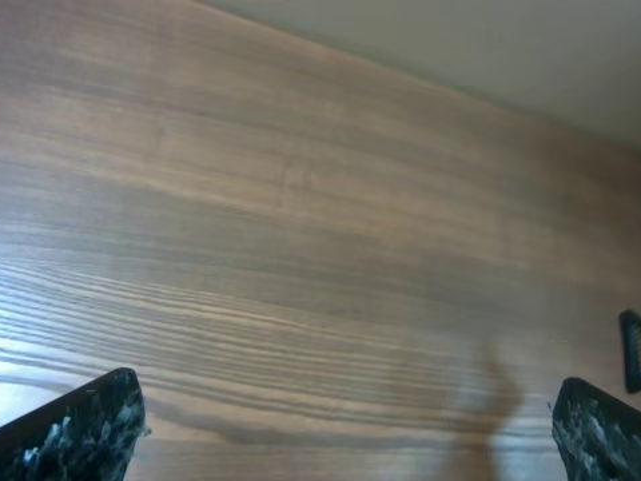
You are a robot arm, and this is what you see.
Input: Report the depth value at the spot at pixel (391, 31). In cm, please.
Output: 75.5
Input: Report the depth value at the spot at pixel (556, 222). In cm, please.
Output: 73.4
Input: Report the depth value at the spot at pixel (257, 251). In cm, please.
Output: 53.6
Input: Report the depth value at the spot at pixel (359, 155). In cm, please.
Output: 66.7
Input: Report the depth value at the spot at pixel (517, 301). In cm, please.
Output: 62.1
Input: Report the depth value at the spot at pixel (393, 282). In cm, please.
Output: 57.2
